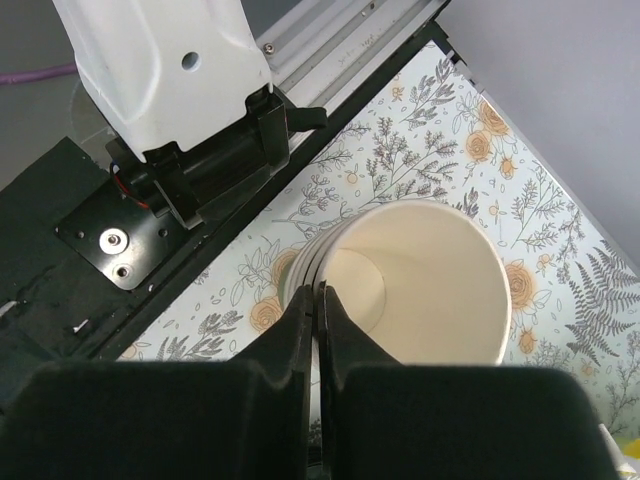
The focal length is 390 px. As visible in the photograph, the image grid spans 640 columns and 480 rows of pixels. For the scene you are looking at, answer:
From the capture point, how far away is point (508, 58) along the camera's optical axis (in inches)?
15.36

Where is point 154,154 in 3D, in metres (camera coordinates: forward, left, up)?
(0.160, 0.068, 0.037)

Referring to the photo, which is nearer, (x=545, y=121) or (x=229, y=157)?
(x=229, y=157)

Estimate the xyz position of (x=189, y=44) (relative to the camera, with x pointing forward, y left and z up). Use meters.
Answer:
(0.131, 0.044, 0.067)

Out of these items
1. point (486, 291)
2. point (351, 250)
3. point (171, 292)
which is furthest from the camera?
point (171, 292)

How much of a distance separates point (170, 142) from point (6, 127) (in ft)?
0.670

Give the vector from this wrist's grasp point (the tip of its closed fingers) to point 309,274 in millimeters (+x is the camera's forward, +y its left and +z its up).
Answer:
(4, 3, 7)

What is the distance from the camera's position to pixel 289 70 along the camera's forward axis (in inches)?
13.44

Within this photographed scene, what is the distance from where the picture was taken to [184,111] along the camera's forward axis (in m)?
0.149

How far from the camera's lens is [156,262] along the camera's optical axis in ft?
0.963

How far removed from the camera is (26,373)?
26.8 cm

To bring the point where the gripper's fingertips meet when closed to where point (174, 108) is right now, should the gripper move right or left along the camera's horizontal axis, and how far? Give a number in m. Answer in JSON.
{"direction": "left", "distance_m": 0.053}

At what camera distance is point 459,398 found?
32 millimetres

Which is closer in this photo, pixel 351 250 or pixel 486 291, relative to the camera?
pixel 486 291

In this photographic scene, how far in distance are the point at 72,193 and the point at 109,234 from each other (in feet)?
0.130

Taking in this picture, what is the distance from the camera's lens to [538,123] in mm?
413

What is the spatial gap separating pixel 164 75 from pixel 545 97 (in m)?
0.393

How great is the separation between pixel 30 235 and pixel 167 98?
0.675 feet

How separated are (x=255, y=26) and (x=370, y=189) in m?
0.171

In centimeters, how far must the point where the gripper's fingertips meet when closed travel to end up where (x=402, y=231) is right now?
5.8

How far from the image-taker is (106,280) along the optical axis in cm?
28.7

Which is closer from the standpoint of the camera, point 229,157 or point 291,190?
point 229,157

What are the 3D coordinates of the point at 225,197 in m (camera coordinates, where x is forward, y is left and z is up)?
(0.198, 0.048, 0.024)

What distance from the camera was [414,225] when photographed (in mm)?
178

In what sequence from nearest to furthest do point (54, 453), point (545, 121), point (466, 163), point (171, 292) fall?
point (54, 453)
point (171, 292)
point (466, 163)
point (545, 121)

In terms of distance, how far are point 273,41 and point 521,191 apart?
0.279m

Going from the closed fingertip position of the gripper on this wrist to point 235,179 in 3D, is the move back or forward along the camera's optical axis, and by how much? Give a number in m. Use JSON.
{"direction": "forward", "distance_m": 0.044}
